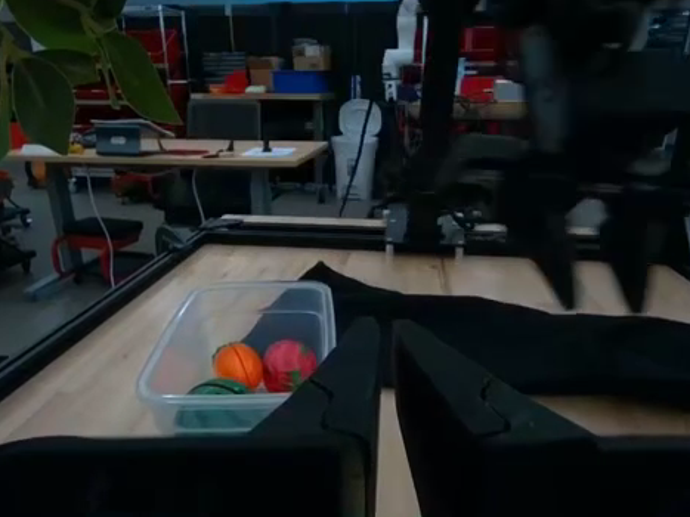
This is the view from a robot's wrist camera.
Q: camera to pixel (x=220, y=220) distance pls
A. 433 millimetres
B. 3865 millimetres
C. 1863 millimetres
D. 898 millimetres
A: D
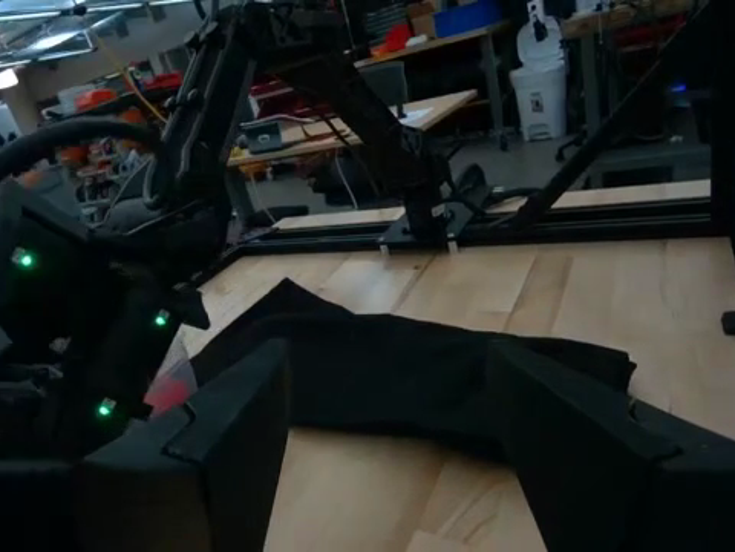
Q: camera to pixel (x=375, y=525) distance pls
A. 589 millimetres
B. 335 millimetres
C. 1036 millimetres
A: B
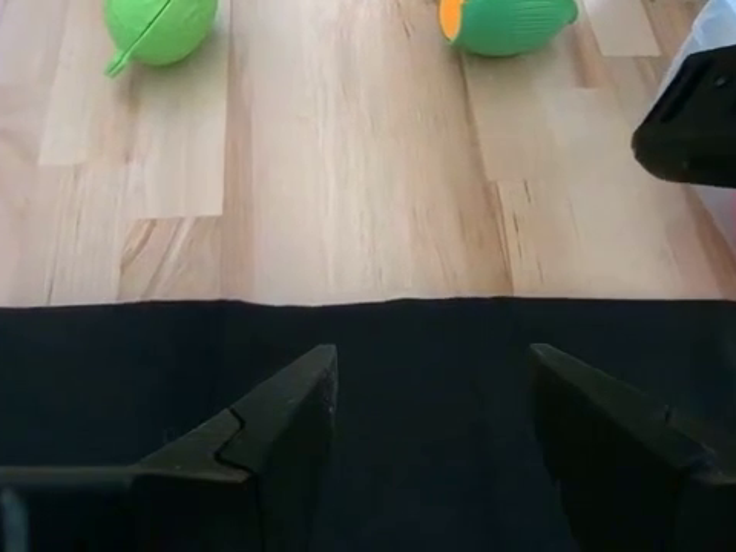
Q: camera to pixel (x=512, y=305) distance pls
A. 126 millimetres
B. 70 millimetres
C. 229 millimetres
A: C
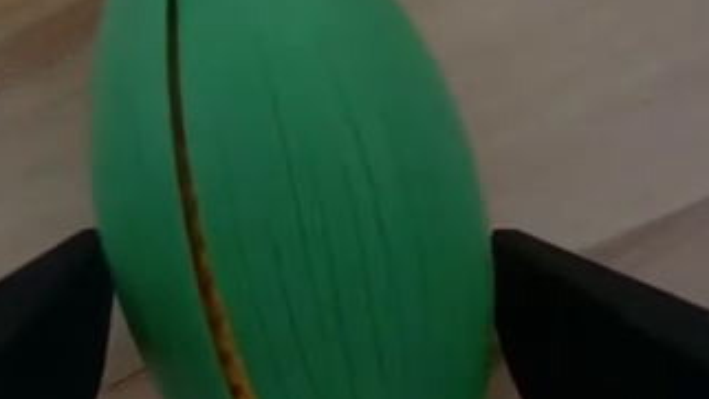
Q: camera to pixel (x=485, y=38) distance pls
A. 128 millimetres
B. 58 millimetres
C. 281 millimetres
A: A
